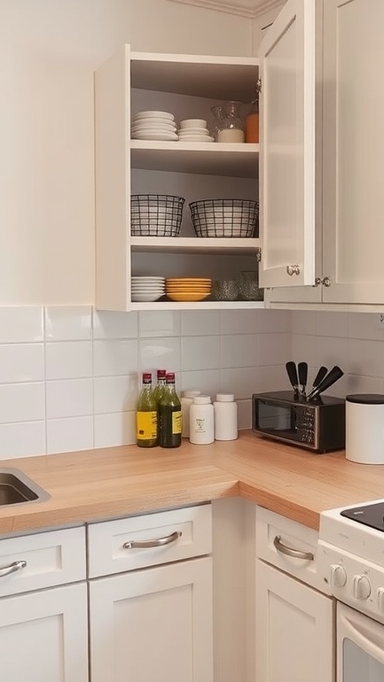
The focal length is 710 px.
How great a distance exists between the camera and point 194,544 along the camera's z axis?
1.83 m

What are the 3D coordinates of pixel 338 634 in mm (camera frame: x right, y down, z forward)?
(314, 631, 1526)

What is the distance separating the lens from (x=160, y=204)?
213 cm

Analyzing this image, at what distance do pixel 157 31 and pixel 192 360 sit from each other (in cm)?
111

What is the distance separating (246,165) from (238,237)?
28 cm

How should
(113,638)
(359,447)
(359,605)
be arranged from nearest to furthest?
1. (359,605)
2. (113,638)
3. (359,447)

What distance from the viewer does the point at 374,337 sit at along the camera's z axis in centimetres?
227

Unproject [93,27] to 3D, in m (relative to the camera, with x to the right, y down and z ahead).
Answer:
(-0.31, -0.99, 2.25)

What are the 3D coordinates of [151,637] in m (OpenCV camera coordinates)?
(-0.10, 0.74, 1.77)

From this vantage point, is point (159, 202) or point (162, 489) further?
point (159, 202)

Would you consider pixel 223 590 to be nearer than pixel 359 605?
No

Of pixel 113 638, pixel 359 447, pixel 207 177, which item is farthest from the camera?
pixel 207 177

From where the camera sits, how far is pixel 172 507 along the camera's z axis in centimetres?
179

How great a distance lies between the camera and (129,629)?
1.74 m

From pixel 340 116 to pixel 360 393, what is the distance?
876mm

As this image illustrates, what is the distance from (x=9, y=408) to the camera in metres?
2.14

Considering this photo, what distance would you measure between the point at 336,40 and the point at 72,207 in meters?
0.92

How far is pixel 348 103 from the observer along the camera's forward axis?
1.96 meters

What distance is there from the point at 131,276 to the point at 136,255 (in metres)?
0.15

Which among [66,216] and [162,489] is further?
[66,216]

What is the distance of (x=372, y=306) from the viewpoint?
6.16 ft

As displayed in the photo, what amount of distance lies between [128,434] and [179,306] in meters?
0.50

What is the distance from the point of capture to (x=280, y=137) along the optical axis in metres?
1.95
